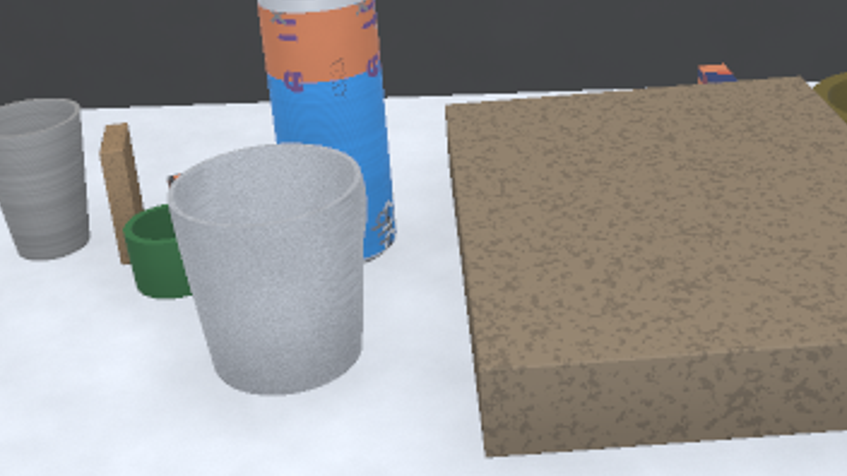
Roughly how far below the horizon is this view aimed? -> 28°.
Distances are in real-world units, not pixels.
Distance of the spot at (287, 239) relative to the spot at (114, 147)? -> 16 cm.
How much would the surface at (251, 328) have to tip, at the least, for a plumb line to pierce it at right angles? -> 84°.
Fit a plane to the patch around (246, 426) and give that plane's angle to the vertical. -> 90°.
